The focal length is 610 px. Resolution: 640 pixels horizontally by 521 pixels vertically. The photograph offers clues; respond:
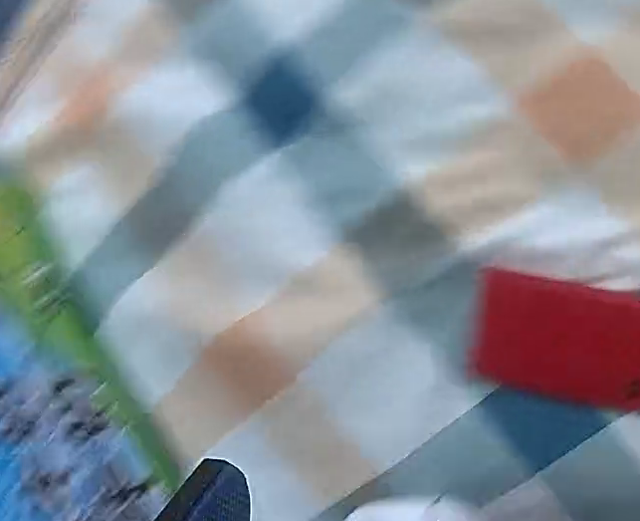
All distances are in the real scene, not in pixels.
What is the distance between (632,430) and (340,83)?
0.493ft

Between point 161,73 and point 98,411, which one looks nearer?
point 98,411

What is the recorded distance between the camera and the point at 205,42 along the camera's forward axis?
238 millimetres

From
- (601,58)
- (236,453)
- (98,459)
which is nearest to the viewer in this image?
(601,58)

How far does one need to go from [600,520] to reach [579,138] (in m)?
0.122

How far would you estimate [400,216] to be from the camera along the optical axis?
7.81 inches

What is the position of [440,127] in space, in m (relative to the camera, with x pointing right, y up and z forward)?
(0.038, 0.043, 0.192)

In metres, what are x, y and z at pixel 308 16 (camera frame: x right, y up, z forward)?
(-0.008, 0.089, 0.215)

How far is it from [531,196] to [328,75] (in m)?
0.084

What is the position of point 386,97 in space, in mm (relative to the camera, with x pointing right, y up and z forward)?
(21, 55, 200)

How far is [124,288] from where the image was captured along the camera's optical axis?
255 mm

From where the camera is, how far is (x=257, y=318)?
22.5 cm

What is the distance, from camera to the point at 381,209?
20.1 centimetres

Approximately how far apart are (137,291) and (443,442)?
0.459ft

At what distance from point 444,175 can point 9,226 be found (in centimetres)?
19.0

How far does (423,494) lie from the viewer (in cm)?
19.6

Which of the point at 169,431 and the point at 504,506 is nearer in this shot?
the point at 504,506

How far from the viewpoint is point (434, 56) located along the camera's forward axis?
19.2cm

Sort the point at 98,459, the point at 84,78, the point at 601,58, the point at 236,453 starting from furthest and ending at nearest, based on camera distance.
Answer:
the point at 84,78 → the point at 236,453 → the point at 98,459 → the point at 601,58

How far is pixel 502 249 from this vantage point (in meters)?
0.182

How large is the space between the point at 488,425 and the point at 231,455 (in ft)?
0.342

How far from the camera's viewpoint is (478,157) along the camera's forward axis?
186 mm

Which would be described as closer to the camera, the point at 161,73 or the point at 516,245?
the point at 516,245
